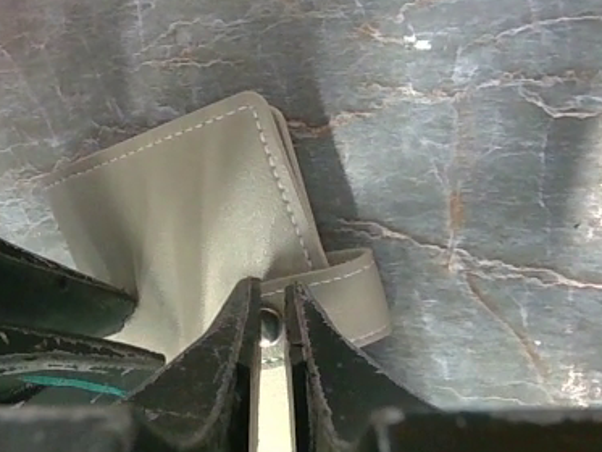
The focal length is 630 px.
Prompt: In terms of distance from the camera, does the surface at 539,29 exceed the surface at 121,325? True or false?
Response: false

Prompt: Can you measure the surface at 121,325 to the surface at 535,254?
Response: approx 11.2 centimetres

Prompt: Let me check the distance from the surface at 539,29 to the surface at 454,364.
Response: Close to 8.4 centimetres.

Prompt: If you stretched a string from the surface at 328,249 straight to the surface at 446,58, how long would it be?
Response: approx 5.7 centimetres

Prompt: Please report the distance between the lens and the surface at 535,254.
Response: The camera is 15.0 centimetres from the surface at 535,254.

Prompt: How far back from the lens is the surface at 328,249?
Response: Around 16.9 centimetres.

Prompt: Estimate how far from the lens the surface at 454,364 is.
Response: I'd say 16.5 centimetres.

Prompt: i need the depth for the surface at 446,58
Response: 14.5 centimetres from the camera.

